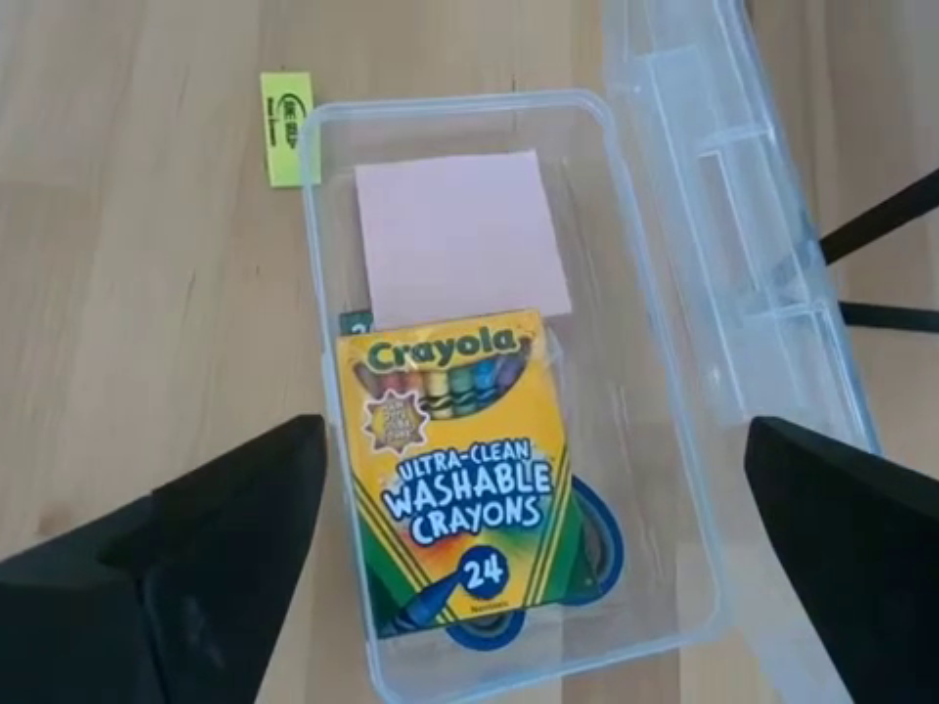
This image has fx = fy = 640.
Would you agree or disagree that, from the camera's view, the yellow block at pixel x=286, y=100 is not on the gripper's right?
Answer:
agree
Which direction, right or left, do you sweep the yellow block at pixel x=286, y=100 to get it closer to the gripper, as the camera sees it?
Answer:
right
